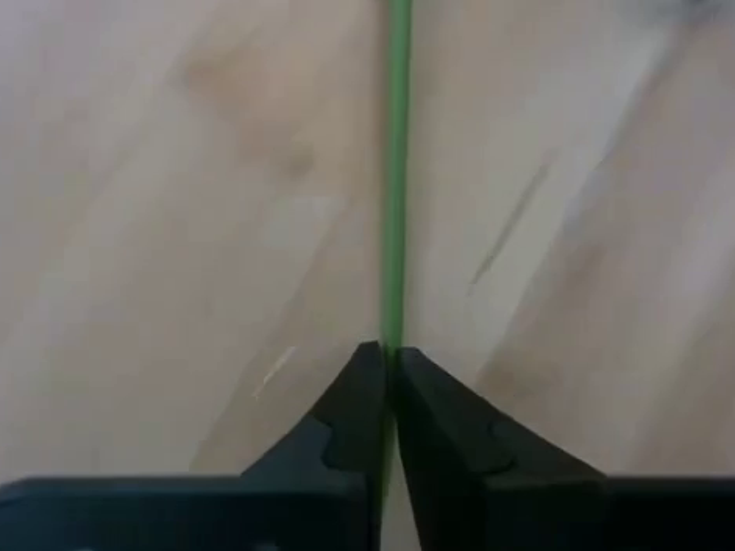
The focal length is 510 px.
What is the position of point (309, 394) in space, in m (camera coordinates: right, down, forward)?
(-0.010, 0.020, 0.087)

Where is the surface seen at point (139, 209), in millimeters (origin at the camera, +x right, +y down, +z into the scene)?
(-36, -10, 78)

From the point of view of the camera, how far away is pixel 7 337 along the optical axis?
75mm

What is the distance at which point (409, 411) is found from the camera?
8.5 cm

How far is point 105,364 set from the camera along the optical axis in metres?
0.079

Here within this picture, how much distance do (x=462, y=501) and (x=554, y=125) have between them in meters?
0.066

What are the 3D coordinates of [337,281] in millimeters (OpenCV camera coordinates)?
(-5, 1, 86)

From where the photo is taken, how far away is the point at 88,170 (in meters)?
0.076

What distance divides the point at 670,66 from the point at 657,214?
0.089 ft

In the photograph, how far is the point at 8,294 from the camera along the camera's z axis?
0.075m

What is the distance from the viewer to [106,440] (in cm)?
8.0

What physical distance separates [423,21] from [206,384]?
0.234ft

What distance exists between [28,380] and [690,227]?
120 millimetres

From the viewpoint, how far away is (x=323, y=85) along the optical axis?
8.2 centimetres

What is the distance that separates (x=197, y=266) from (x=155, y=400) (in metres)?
0.023

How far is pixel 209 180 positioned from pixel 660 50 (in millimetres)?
84

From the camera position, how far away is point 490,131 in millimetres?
89

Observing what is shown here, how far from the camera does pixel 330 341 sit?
86 mm
